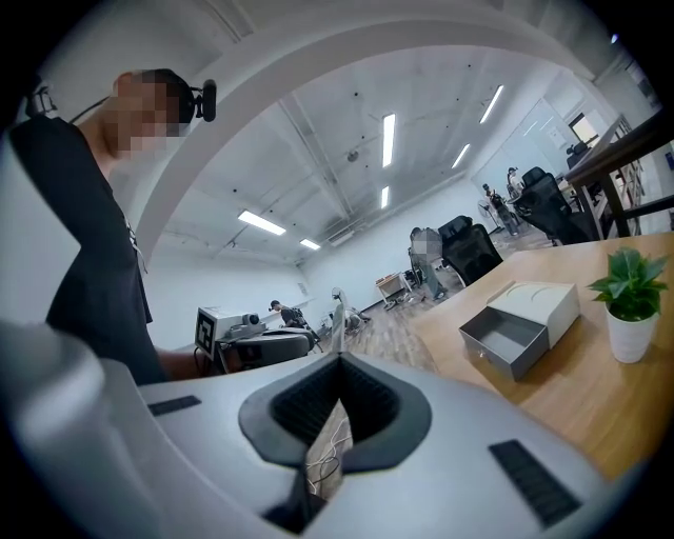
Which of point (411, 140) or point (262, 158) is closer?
point (262, 158)

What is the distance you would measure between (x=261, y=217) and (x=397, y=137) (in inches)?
139.73

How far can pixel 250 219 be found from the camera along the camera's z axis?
2.279 meters

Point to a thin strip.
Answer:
(336, 321)

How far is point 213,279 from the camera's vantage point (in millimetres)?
2560

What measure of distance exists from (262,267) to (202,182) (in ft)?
8.790

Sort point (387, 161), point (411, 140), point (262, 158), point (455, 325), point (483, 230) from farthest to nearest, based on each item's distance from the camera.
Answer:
point (411, 140) → point (387, 161) → point (262, 158) → point (483, 230) → point (455, 325)

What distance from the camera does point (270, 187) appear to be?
258.0 cm

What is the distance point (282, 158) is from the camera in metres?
2.183

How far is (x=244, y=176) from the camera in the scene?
6.834 ft

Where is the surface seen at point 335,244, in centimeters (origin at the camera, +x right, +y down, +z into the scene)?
(-9.6, -99.4, 540.8)

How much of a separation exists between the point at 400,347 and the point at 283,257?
435.1 centimetres

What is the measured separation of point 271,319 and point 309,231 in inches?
108.66

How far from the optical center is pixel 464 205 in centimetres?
444.3

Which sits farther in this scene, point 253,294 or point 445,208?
point 445,208

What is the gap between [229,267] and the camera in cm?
305.3

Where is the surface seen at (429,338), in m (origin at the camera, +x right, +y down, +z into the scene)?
(0.372, 0.266, 0.572)

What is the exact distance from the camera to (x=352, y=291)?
527.5 cm
